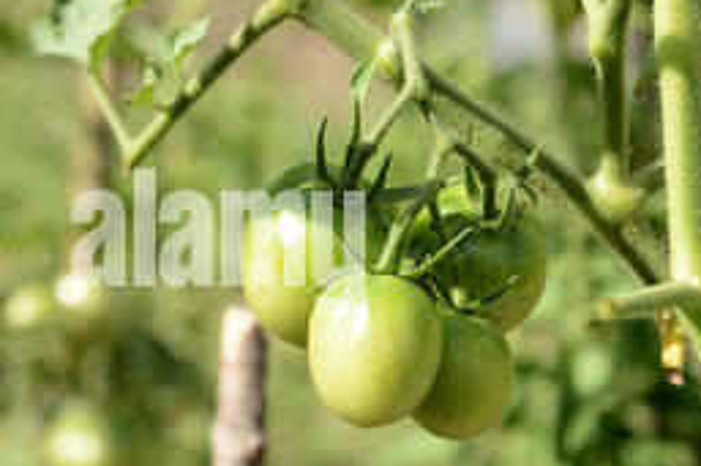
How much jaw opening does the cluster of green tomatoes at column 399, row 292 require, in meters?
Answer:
Something like 0.072 meters.
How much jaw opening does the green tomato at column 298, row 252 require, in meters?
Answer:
Something like 0.042 meters.
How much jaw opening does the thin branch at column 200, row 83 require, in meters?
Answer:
Something like 0.005 meters.
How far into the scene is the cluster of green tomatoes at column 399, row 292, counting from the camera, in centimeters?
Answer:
Maybe 50.2 centimeters.
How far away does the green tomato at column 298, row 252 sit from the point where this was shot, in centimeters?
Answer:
I'd say 51.9 centimeters.
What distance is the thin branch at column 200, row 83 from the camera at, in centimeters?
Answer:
Somewhere near 54.1 centimeters.
